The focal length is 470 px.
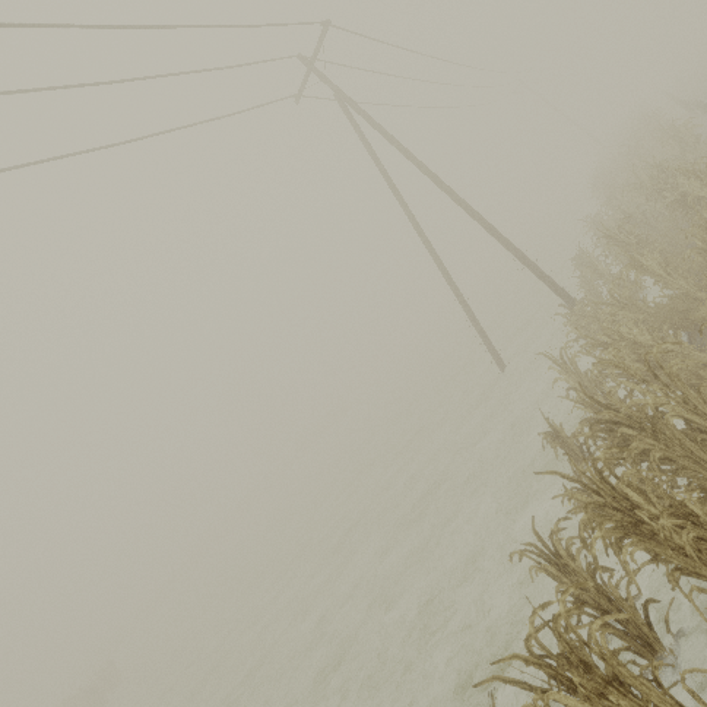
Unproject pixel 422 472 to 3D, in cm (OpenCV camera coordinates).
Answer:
(256, 424, 1740)

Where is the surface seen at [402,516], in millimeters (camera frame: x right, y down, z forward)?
(1631, 5218, 15725)

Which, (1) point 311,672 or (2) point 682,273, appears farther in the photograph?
(1) point 311,672

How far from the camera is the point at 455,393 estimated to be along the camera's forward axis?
902 inches

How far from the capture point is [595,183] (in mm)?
27789

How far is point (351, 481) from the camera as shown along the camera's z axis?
26.8m

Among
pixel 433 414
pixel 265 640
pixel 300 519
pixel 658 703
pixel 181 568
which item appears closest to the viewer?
pixel 658 703

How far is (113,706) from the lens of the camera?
3130 cm

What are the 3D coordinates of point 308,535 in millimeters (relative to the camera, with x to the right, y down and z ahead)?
(-2165, 8968, 24409)

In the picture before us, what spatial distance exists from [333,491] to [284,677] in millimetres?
14845

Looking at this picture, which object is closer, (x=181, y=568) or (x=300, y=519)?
(x=300, y=519)

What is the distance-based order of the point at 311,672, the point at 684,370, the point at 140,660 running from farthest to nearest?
the point at 140,660, the point at 311,672, the point at 684,370

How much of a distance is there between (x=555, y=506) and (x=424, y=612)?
3.60 meters

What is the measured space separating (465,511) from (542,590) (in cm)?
454

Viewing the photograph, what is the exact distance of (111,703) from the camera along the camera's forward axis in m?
32.6

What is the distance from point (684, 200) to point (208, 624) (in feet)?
97.1

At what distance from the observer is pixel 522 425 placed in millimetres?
13356

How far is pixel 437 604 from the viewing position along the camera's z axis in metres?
10.1

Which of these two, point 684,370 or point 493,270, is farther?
point 493,270

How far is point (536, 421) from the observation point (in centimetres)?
1278
